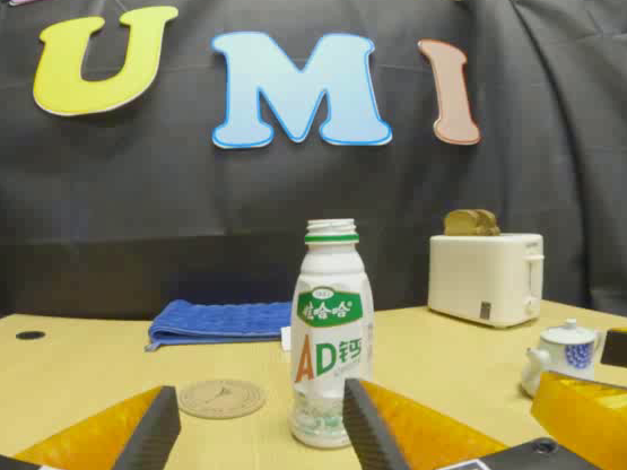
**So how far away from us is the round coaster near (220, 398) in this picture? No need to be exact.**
0.36 metres.

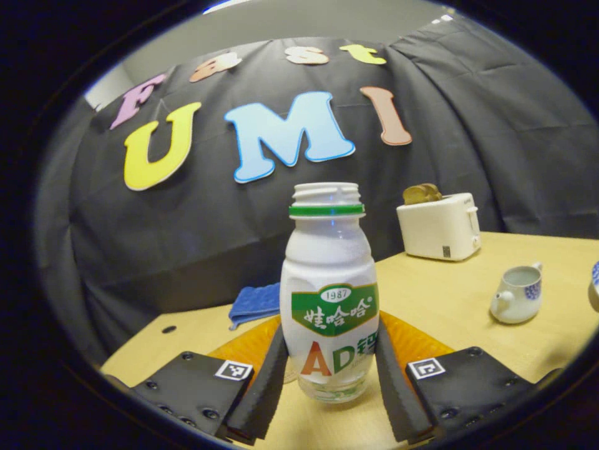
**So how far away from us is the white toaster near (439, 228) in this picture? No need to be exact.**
0.39 metres.

